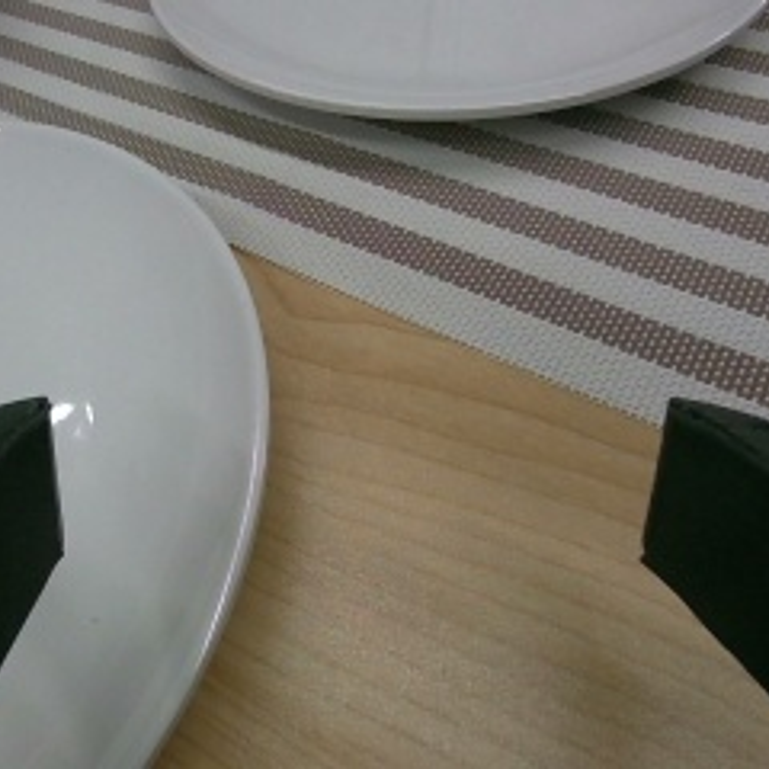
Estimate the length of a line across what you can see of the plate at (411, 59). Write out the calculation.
Real span ≈ 13.5 cm
Opposite edges: (193, 59), (700, 59)
Span in the image = 700 − 193 = 507 px
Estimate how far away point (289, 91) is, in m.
0.187
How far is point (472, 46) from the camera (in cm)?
21.3
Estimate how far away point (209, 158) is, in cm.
20.3
